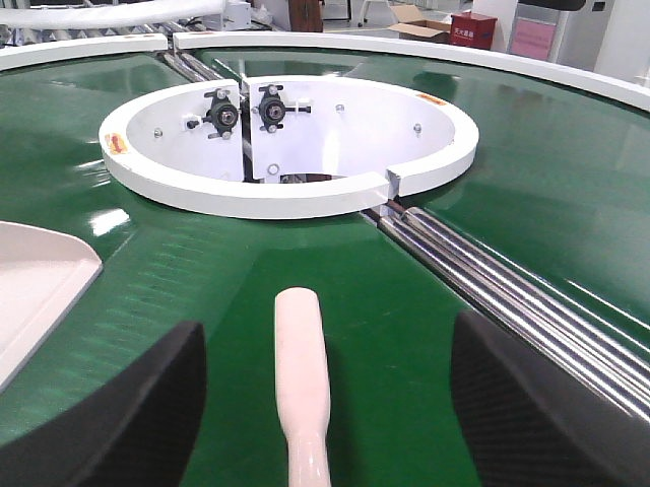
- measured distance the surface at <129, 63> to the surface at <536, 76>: 1.09 meters
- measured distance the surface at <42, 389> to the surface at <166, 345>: 0.38 meters
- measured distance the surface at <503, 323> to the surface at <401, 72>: 1.03 meters
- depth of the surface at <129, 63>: 1.33 meters
